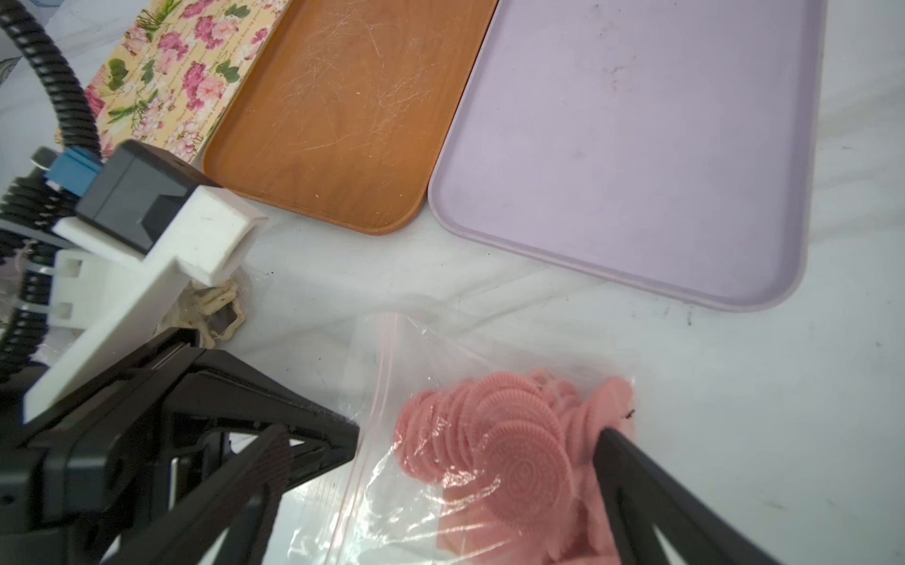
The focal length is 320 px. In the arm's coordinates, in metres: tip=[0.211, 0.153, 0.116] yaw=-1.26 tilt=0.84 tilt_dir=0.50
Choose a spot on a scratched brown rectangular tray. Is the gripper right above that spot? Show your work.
Scratched brown rectangular tray: at (325, 144)
Where the gripper would land: (479, 424)
Error right in the picture ≈ -0.127 m
Error up in the picture ≈ 0.210 m
Picture right, in the arm's axes = (cos(yaw), sin(yaw)) = (cos(-1.26), sin(-1.26)) = (0.306, -0.952)
Picture up, in the arm's axes = (-sin(yaw), cos(yaw)) = (0.952, 0.306)
Move = error right × picture right + error up × picture up = -0.127 × (0.306, -0.952) + 0.210 × (0.952, 0.306) = (0.161, 0.185) m
Target = tip + move = (0.211, 0.153) + (0.161, 0.185) = (0.372, 0.338) m
Length of the move = √(0.161² + 0.185²) = 0.245 m
Lined up (within 0.02 m)? 0.245 ≥ 0.02, so no
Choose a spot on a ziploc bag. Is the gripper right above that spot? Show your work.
Ziploc bag: at (450, 464)
Where the gripper would land: (479, 424)
Error right in the picture ≈ -0.009 m
Error up in the picture ≈ -0.013 m
Picture right, in the arm's axes = (cos(yaw), sin(yaw)) = (cos(-1.26), sin(-1.26)) = (0.306, -0.952)
Picture up, in the arm's axes = (-sin(yaw), cos(yaw)) = (0.952, 0.306)
Move = error right × picture right + error up × picture up = -0.009 × (0.306, -0.952) + (-0.013) × (0.952, 0.306) = (-0.015, 0.005) m
Target = tip + move = (0.211, 0.153) + (-0.015, 0.005) = (0.196, 0.158) m
Length of the move = √((-0.015)² + 0.005²) = 0.016 m
Lined up (within 0.02 m)? 0.016 < 0.02, so yes
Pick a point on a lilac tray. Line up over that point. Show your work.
Lilac tray: at (627, 157)
Where the gripper would land: (479, 424)
Error right in the picture ≈ 0.108 m
Error up in the picture ≈ 0.160 m
Picture right, in the arm's axes = (cos(yaw), sin(yaw)) = (cos(-1.26), sin(-1.26)) = (0.306, -0.952)
Picture up, in the arm's axes = (-sin(yaw), cos(yaw)) = (0.952, 0.306)
Move = error right × picture right + error up × picture up = 0.108 × (0.306, -0.952) + 0.160 × (0.952, 0.306) = (0.185, -0.054) m
Target = tip + move = (0.211, 0.153) + (0.185, -0.054) = (0.396, 0.099) m
Length of the move = √(0.185² + (-0.054)²) = 0.193 m
Lined up before moving (within 0.02 m)? 0.193 ≥ 0.02, so no
